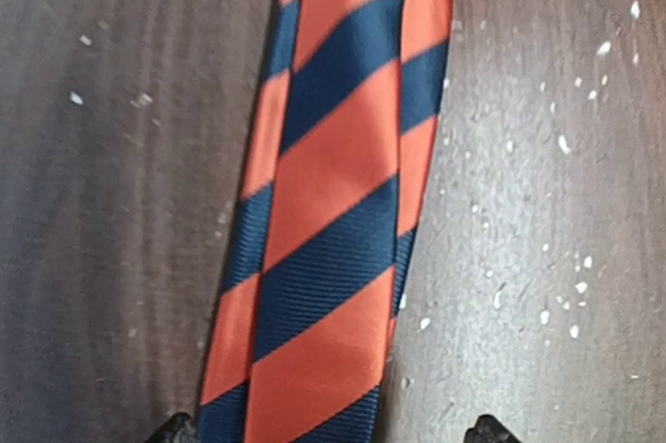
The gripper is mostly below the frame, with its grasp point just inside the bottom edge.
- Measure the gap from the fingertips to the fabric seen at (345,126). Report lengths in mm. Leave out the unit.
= 80
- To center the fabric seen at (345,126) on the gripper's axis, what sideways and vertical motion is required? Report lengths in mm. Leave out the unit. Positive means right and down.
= [3, -59]
